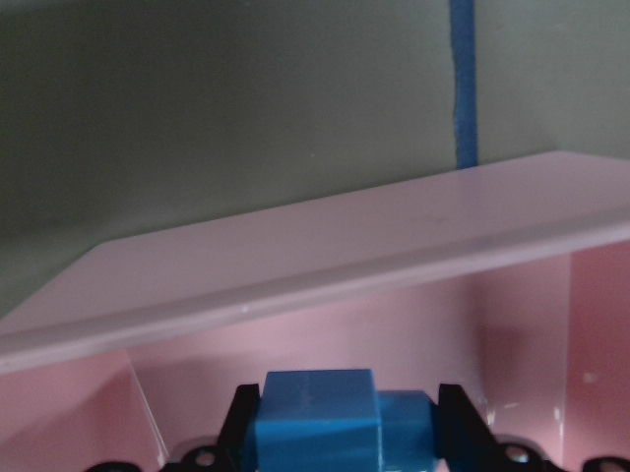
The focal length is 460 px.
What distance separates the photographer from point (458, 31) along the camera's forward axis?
0.623 ft

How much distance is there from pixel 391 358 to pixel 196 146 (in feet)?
0.466

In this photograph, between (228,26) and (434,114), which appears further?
(434,114)

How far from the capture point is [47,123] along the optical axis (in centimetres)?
18.0

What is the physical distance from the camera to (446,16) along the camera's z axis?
0.187 metres

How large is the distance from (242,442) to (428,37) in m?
0.165

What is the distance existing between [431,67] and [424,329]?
12.6 centimetres

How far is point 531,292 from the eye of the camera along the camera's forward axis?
233mm

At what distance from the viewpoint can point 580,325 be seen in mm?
237

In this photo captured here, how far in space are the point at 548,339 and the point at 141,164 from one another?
0.221 meters

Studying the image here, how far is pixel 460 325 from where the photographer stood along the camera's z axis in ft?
0.771

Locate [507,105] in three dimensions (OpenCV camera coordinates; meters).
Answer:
(0.081, -0.057, 0.202)

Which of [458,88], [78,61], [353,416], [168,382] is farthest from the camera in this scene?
[168,382]

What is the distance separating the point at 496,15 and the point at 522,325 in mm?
151

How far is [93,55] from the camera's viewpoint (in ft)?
0.571

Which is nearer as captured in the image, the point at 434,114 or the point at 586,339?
the point at 434,114

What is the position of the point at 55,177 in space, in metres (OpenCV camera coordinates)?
(-0.110, -0.024, 0.189)

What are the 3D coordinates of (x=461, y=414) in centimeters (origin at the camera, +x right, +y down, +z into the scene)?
(3.9, 5.1, 13.0)

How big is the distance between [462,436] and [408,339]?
0.111 meters

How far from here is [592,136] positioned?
0.701 ft

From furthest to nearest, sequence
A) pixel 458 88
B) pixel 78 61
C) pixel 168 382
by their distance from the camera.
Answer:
pixel 168 382
pixel 458 88
pixel 78 61

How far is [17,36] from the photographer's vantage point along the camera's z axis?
0.168m

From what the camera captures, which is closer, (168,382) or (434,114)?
(434,114)
